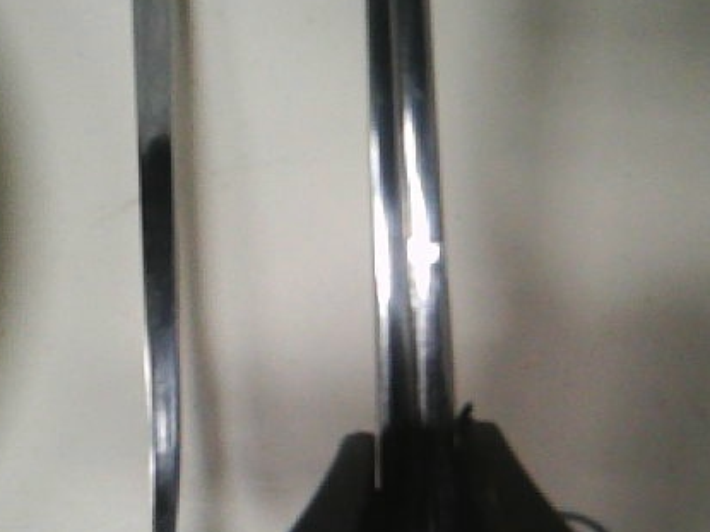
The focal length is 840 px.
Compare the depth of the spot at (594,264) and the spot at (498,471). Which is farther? The farther one is the spot at (594,264).
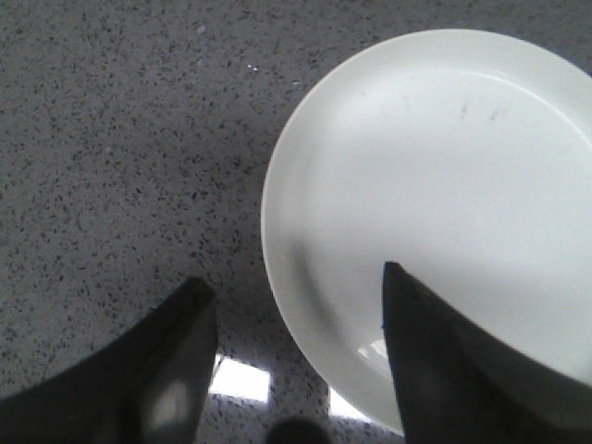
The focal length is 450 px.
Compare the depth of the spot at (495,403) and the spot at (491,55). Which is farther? The farther one is the spot at (491,55).
